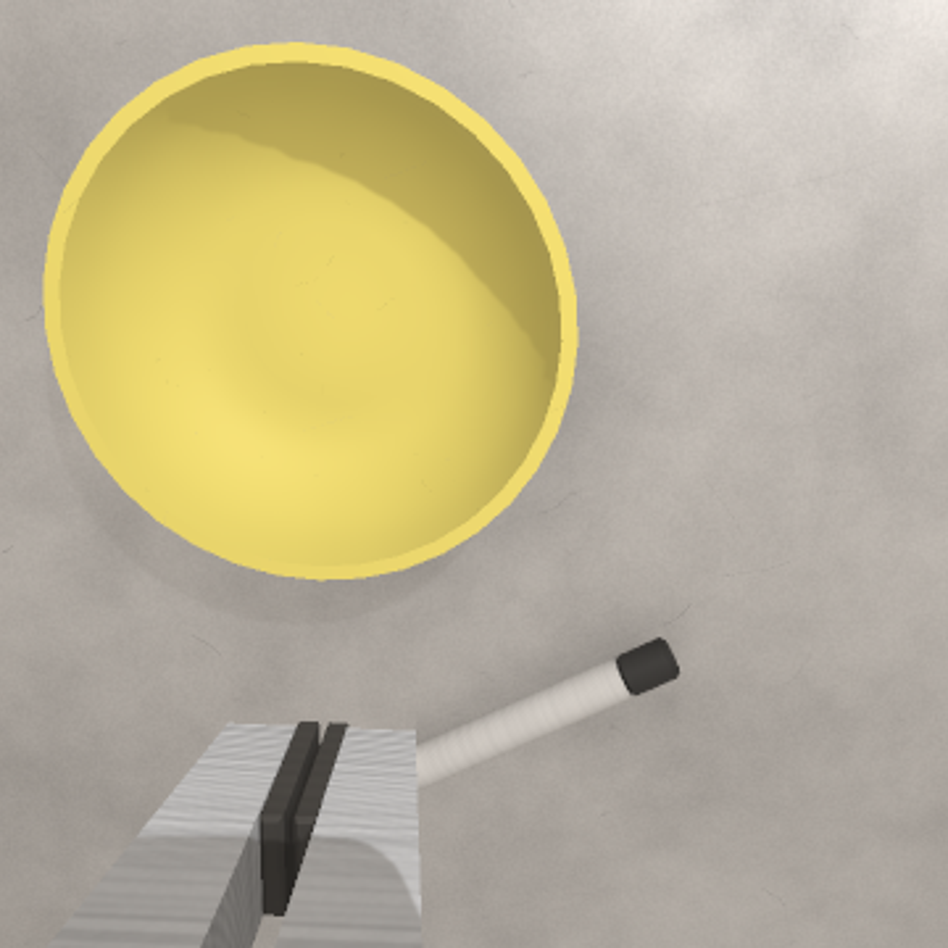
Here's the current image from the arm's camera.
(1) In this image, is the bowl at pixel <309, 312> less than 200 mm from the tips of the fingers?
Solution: Yes.
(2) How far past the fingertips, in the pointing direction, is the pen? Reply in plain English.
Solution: About 103 mm along the axis.
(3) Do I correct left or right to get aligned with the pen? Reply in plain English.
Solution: Right, judging by the image.
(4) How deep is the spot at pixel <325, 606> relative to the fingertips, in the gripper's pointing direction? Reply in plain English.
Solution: 112 mm or so.
